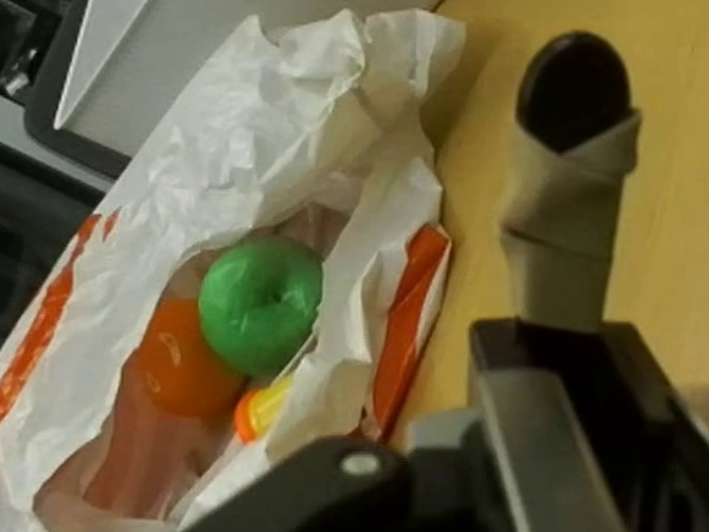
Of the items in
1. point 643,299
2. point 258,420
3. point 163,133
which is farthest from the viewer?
point 163,133

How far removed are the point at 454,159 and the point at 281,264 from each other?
0.11 metres

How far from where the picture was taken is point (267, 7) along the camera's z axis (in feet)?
2.24

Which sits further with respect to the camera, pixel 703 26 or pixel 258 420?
pixel 258 420

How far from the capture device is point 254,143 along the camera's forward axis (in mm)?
566

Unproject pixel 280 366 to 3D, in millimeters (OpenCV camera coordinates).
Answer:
(-42, 57, 597)

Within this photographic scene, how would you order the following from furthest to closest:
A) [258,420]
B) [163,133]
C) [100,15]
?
[100,15] → [163,133] → [258,420]

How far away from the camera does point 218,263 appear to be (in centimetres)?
59.2

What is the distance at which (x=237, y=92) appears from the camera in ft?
1.97

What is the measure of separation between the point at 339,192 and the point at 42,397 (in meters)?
0.20

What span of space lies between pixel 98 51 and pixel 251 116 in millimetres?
284

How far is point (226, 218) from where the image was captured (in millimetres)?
582

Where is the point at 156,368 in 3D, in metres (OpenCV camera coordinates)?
(-0.121, 0.063, 0.650)

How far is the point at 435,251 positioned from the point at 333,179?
0.08 metres

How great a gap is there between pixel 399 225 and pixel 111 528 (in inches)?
8.32

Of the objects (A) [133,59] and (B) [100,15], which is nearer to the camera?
(A) [133,59]

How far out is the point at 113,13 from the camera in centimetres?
84.8

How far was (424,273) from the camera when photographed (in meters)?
0.54

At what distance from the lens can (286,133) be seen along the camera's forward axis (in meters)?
0.56

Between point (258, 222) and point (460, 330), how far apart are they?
13.6 cm

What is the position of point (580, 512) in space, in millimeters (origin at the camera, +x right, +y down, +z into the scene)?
(22, 24, 104)

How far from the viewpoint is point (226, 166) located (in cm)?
58.1

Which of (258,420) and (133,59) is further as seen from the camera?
(133,59)
